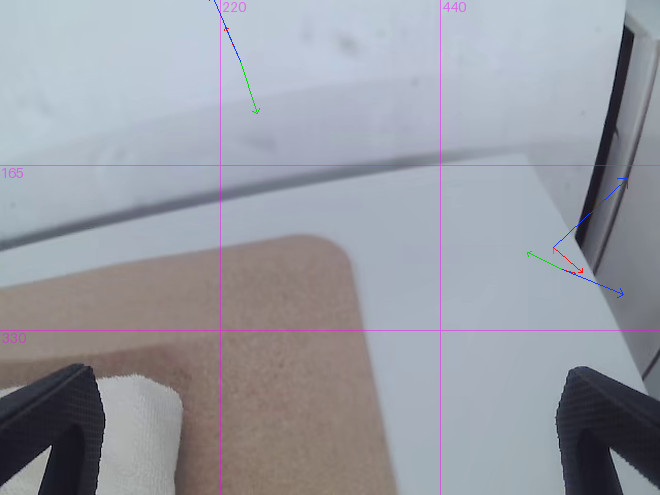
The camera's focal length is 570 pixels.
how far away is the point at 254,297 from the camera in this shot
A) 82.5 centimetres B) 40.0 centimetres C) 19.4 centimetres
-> B)
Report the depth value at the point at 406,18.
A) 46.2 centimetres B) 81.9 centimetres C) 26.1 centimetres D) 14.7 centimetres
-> A)
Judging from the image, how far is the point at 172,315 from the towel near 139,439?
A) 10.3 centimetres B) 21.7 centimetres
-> A)
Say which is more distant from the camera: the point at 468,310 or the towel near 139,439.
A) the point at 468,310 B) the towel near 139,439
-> A)
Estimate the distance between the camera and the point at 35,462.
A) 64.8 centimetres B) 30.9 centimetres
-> B)
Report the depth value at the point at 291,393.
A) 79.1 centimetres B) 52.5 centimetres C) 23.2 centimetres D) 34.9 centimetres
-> D)
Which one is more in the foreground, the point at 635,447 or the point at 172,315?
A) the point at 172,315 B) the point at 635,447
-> B)
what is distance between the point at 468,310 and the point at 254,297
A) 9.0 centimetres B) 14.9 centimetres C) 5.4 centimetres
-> B)
